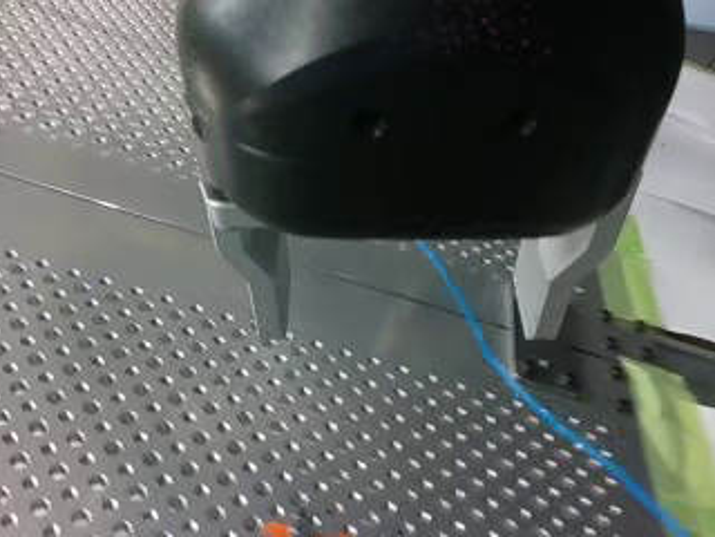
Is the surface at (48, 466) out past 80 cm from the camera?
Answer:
no
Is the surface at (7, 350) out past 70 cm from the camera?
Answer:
no
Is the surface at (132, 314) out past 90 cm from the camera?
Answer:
no
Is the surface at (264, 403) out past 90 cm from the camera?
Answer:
no
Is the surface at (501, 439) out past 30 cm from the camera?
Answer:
yes
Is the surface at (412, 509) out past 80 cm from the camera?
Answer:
no
